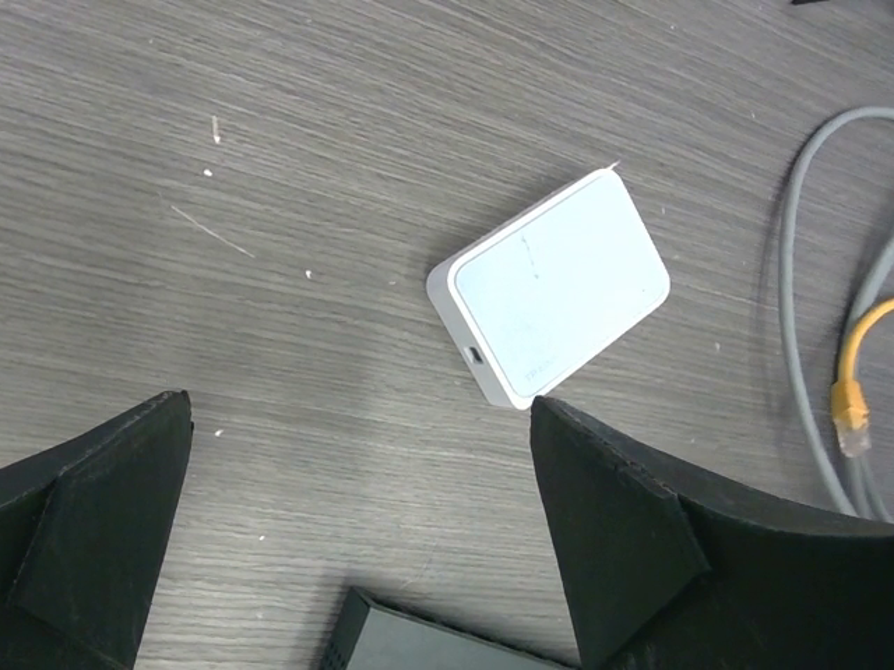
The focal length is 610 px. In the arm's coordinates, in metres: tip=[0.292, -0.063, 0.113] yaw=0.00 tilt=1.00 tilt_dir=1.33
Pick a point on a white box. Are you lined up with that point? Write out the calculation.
White box: pixel (548, 289)
Spot straight below the gripper: (277, 404)
Gap right in the image ≈ 0.112 m
Gap up in the image ≈ 0.049 m
Image right, in the arm's axes = (cos(yaw), sin(yaw)) = (cos(0.00), sin(0.00)) = (1.000, 0.000)
Image up, in the arm's axes = (-sin(yaw), cos(yaw)) = (0.000, 1.000)
Move = gap right × image right + gap up × image up = 0.112 × (1.000, 0.000) + 0.049 × (0.000, 1.000) = (0.112, 0.049) m
Goal = tip + move = (0.292, -0.063) + (0.112, 0.049) = (0.404, -0.014) m
Distance to move = √(0.112² + 0.049²) = 0.122 m
Lined up (within 0.02 m)? 0.122 ≥ 0.02, so no
